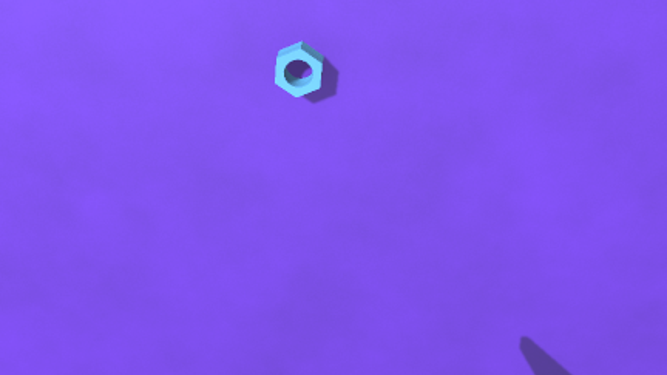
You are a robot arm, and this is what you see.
Quick check: how far is pixel (516, 54) from the nut at pixel (295, 82)? Roughly is fine.
80 mm
Which is more close to camera, the nut at pixel (295, 82) or pixel (511, 351)?
the nut at pixel (295, 82)
What's the camera depth reading for pixel (196, 110)? Roughly is fine.
265 mm
Estimate the real-world distance between pixel (196, 110) and pixel (575, 10). Roughly is fine.
141 mm
What's the depth of pixel (308, 25) in this frame? Roughly is fine.
247 mm
Along the viewing direction, how far away is pixel (516, 54)? Roughly is fine.
249 mm
Along the viewing direction, how far away is pixel (463, 23)? Roughly is fine.
244 mm
